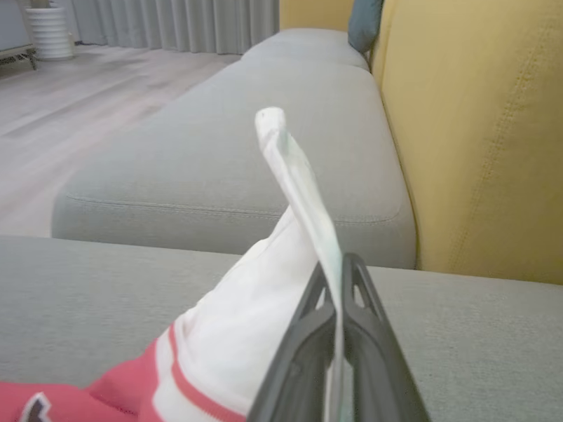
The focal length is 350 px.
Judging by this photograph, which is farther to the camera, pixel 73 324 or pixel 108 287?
pixel 108 287

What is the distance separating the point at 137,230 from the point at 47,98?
82.23 inches

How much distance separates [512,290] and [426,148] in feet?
0.94

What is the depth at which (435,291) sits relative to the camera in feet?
1.01

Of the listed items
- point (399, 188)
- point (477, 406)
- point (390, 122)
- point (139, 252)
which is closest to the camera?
point (477, 406)

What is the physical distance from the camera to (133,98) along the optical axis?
7.158 ft

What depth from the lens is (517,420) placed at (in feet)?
0.63

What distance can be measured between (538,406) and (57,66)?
3.45m

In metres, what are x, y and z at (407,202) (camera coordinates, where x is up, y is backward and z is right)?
(0.014, -0.539, 0.204)

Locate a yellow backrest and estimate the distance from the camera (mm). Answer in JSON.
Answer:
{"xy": [553, 96], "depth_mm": 304}

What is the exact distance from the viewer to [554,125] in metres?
0.31

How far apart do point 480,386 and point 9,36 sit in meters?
3.27

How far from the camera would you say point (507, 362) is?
231mm

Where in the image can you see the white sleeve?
(287, 166)

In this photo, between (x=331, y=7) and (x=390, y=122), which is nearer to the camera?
(x=390, y=122)

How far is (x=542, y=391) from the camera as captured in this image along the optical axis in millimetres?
208

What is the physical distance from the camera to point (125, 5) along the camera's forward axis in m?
3.50

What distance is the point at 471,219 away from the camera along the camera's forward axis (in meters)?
0.40

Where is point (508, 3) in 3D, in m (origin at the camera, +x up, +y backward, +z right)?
(0.224, -0.345, 0.241)
